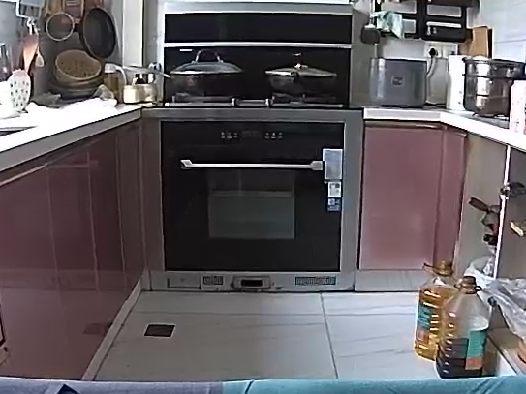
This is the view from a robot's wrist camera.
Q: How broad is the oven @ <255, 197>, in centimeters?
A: 85.2 centimeters
